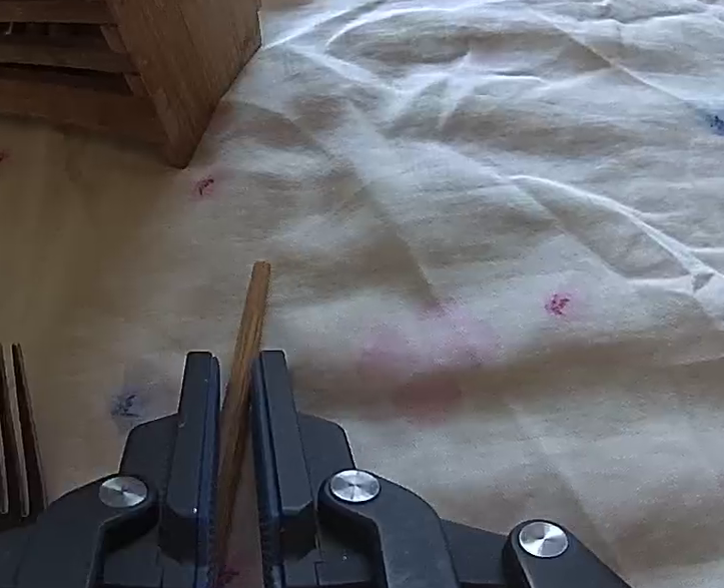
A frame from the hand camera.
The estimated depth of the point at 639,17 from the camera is 17.5 cm.
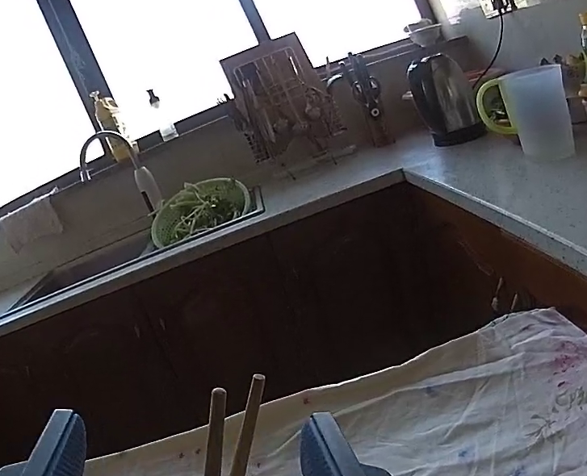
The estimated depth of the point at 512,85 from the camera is 80.6 cm.
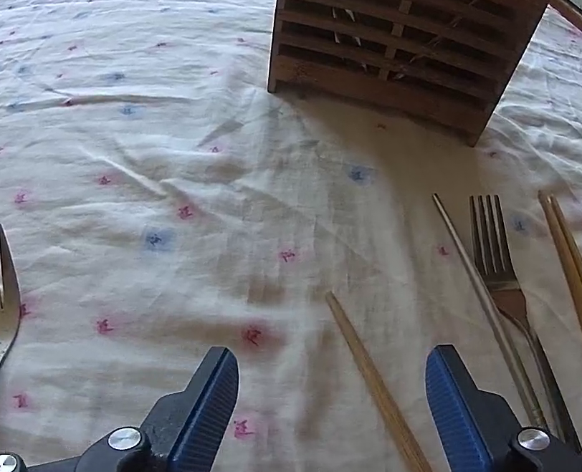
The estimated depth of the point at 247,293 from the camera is 17.8 cm.
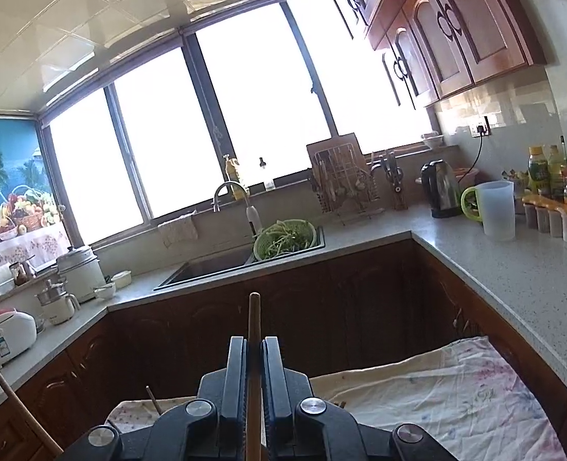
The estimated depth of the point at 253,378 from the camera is 11.3 cm.
